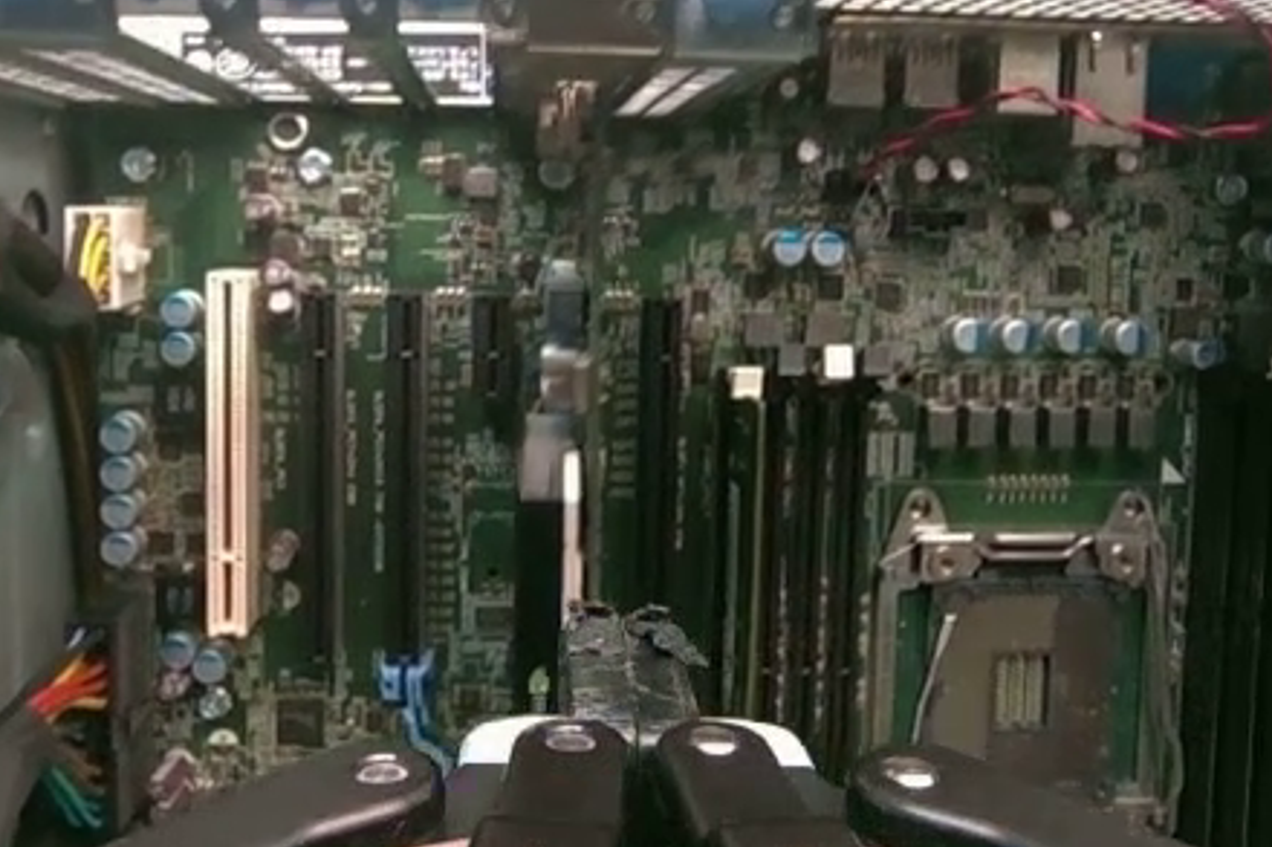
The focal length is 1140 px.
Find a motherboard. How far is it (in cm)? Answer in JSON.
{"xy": [822, 368], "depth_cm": 26.6}
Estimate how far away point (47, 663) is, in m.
0.26
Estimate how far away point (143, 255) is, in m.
0.27
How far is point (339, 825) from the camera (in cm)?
9.2
